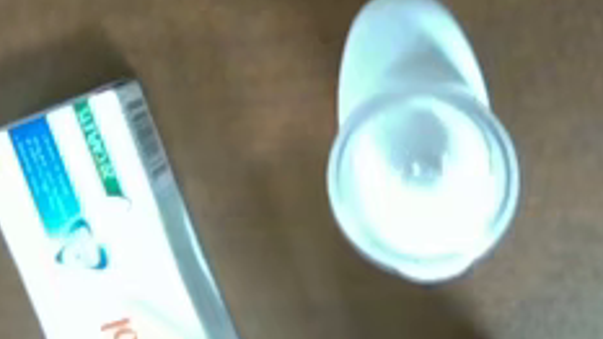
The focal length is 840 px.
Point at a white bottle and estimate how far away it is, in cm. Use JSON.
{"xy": [420, 174], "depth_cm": 14.4}
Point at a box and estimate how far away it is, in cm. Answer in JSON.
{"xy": [76, 166], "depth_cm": 25.7}
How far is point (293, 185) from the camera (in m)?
0.277
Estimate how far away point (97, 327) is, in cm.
26.0
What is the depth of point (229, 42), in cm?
27.7
